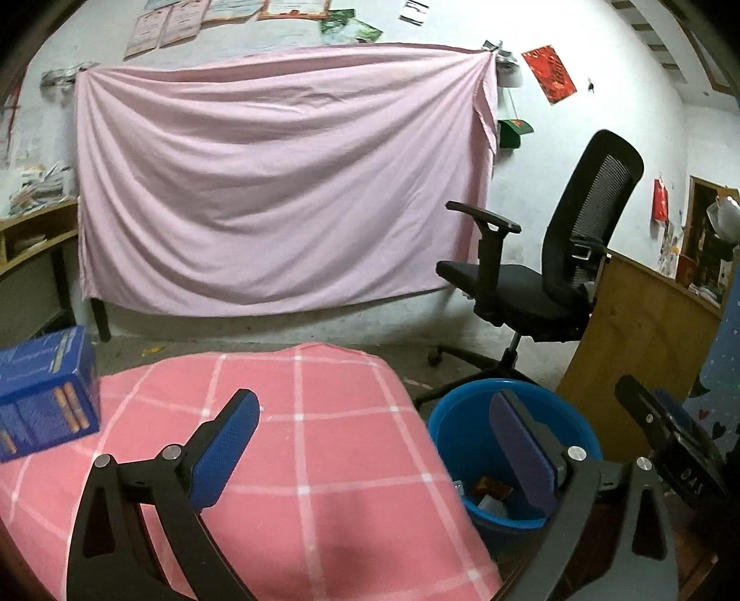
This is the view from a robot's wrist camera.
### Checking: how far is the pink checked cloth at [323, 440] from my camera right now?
approx. 0.247 m

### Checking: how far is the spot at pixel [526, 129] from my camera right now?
approx. 0.879 m

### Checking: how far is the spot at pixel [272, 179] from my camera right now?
approx. 0.859 m

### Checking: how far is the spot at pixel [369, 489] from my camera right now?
approx. 0.194 m

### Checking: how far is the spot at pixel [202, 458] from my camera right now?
approx. 0.063 m

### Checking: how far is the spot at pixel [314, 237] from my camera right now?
approx. 1.003 m

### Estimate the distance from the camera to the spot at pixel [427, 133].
approx. 0.918 m

